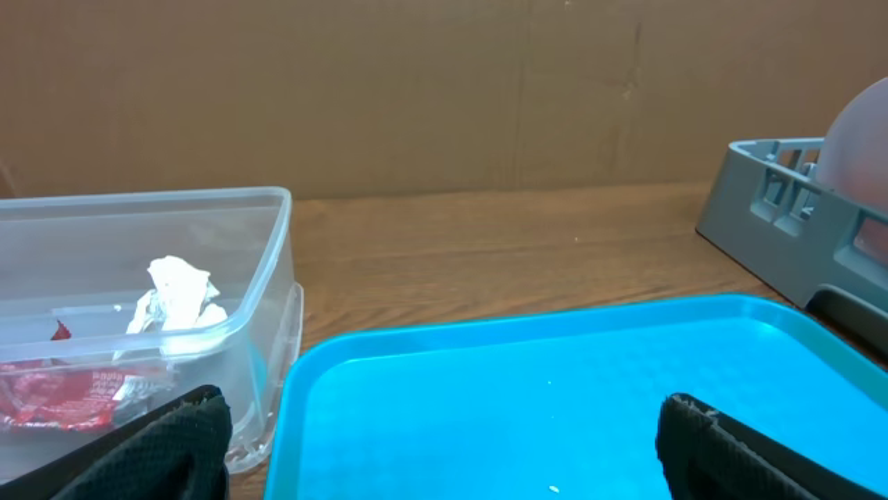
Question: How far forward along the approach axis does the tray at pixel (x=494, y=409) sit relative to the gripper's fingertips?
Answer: Estimated 153 mm.

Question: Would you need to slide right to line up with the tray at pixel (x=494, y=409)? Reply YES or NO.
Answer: YES.

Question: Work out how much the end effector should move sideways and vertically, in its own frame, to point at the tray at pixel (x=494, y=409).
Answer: The gripper should go 33 mm to the right and 155 mm down.

